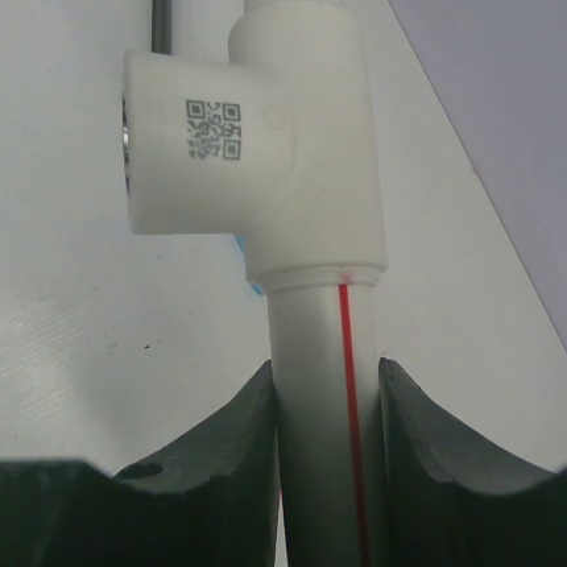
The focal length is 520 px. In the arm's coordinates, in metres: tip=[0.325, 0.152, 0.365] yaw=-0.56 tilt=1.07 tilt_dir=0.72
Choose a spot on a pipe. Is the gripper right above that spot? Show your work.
Pipe: pixel (311, 331)
Where the gripper would land: (158, 373)
Offset right in the image ≈ -0.023 m, after correcting for the viewing angle (in raw pixels, the point is right of the landing spot)
Offset up in the image ≈ 0.009 m
Image right, in the arm's axes = (cos(yaw), sin(yaw)) = (cos(-0.56), sin(-0.56)) = (0.847, -0.531)
Image up, in the arm's axes = (-sin(yaw), cos(yaw)) = (0.531, 0.847)
Move = offset right · image right + offset up · image up = -0.023 · (0.847, -0.531) + 0.009 · (0.531, 0.847) = (-0.015, 0.020) m
Target = tip + move = (0.325, 0.152) + (-0.015, 0.020) = (0.310, 0.172) m
Distance to move = √((-0.015)² + 0.020²) = 0.025 m
Lined up (within 0.02 m)? 0.025 ≥ 0.02, so no
